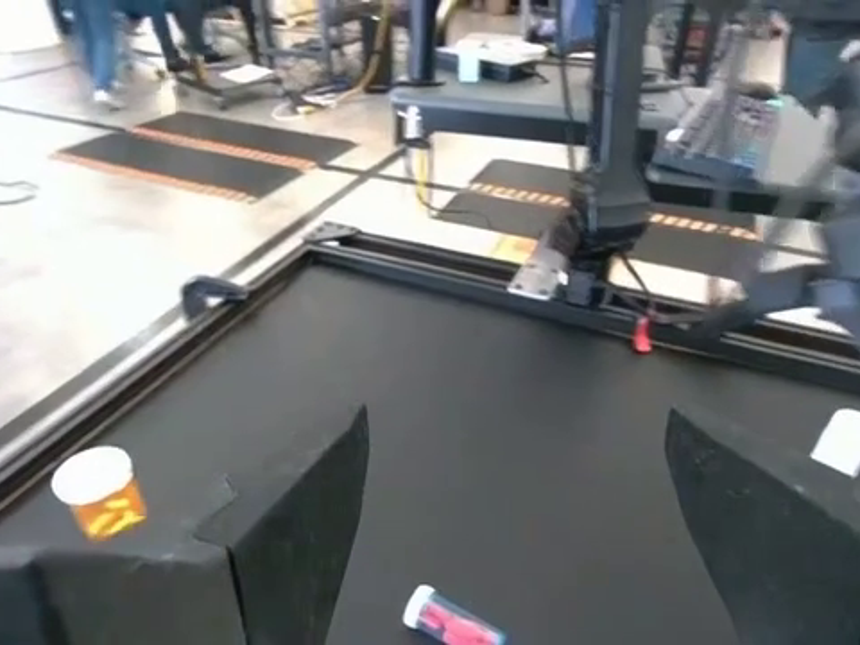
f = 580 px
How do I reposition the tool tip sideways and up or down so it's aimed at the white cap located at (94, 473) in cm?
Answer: left: 27; down: 17
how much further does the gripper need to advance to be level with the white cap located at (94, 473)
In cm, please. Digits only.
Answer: 24
